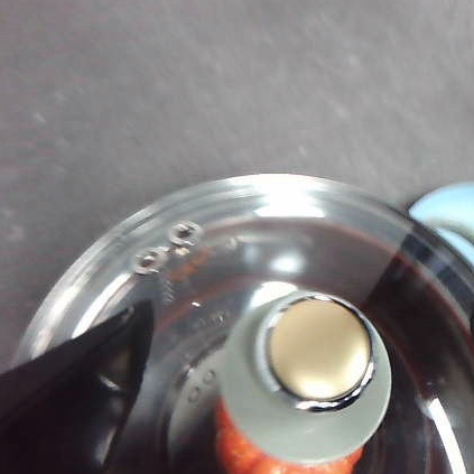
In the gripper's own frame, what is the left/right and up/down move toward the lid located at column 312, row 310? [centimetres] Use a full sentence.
The in-plane displacement from the gripper axis to the lid located at column 312, row 310 amounts to 0.1 cm left and 3.2 cm down.
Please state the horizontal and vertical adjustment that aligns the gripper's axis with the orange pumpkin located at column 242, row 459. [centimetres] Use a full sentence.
The sideways and vertical offset from the gripper's axis to the orange pumpkin located at column 242, row 459 is 2.9 cm left and 9.8 cm down.
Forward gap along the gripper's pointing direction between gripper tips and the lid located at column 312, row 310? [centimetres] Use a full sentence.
The remaining forward travel before the fingers are even with the lid located at column 312, row 310 is 5.4 cm.
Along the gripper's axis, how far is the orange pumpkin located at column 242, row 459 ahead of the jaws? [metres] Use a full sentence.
The gripper's remaining advance to be level with the orange pumpkin located at column 242, row 459 is 0.046 m.
